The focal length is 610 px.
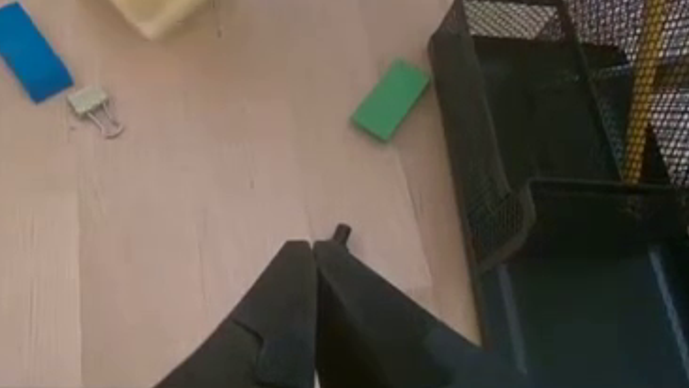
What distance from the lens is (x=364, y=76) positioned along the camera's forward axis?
299 millimetres

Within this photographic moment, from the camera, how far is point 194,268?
0.777ft

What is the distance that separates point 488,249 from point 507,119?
0.080 m

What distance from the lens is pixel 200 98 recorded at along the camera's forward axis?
0.886 feet

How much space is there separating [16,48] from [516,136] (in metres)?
0.232

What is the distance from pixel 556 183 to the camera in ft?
0.771

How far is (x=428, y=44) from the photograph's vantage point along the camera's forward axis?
318 millimetres

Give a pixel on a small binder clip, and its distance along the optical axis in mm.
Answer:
(98, 112), 254 mm

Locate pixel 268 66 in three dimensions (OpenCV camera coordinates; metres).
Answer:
(-0.036, -0.060, 0.287)

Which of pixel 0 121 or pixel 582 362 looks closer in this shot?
pixel 0 121

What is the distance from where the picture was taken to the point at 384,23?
1.038 feet

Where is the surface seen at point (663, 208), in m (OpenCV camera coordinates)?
(0.125, 0.005, 0.261)

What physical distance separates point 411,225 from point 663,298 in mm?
113

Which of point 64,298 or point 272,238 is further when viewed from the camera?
point 272,238

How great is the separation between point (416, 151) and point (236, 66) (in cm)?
9.2

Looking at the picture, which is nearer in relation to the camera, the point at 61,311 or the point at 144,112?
the point at 61,311

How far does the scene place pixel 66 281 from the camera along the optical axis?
0.725 feet

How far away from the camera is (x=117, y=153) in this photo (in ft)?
0.815
